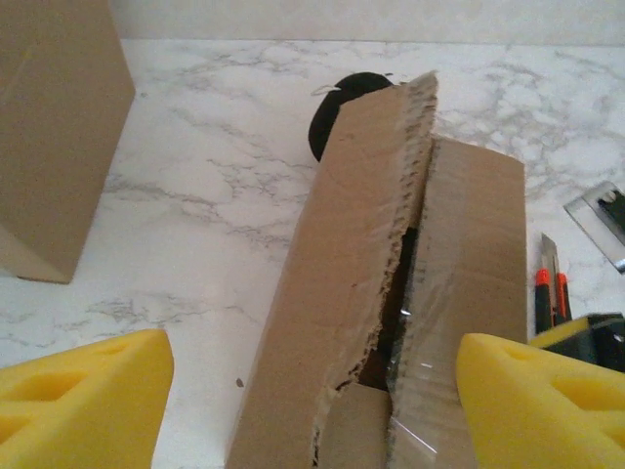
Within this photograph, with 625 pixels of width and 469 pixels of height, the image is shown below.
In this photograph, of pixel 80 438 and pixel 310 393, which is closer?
pixel 80 438

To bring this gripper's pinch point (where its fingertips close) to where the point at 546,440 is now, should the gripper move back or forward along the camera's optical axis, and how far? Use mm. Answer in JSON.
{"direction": "back", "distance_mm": 35}

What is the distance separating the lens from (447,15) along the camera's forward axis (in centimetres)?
51.1

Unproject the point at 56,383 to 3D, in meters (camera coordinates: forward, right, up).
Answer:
(0.072, -0.049, -0.029)

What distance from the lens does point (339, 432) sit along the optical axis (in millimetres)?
180

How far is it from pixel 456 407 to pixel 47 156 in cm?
30.6

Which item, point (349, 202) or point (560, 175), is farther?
point (560, 175)

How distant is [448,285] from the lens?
21.5 centimetres

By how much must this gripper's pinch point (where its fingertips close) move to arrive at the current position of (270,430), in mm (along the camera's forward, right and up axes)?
(65, -18, -54)

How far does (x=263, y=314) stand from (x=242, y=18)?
1.171 feet

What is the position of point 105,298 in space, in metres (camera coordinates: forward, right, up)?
(0.334, -0.180, -0.058)

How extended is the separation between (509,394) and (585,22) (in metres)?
0.716

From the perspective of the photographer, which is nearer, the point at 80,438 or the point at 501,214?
the point at 80,438

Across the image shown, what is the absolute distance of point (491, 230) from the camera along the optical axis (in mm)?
233

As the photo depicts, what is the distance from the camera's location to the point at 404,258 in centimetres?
23.2

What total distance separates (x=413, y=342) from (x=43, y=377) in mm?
169

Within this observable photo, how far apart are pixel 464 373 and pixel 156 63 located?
0.484 m

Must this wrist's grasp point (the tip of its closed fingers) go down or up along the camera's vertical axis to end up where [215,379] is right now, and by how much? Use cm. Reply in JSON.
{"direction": "down", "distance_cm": 9.4}

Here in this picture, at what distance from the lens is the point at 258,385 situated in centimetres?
17.4

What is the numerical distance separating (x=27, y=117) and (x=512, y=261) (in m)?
0.314

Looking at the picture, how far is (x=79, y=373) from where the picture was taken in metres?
0.071

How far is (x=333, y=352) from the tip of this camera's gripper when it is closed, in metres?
0.064

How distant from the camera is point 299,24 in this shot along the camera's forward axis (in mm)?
487

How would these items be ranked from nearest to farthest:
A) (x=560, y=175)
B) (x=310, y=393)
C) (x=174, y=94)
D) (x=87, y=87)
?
(x=310, y=393) < (x=87, y=87) < (x=174, y=94) < (x=560, y=175)

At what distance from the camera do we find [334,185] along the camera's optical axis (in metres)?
0.211

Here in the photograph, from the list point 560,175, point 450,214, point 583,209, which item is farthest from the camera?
point 560,175

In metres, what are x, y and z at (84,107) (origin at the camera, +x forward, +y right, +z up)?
(0.313, -0.187, 0.103)
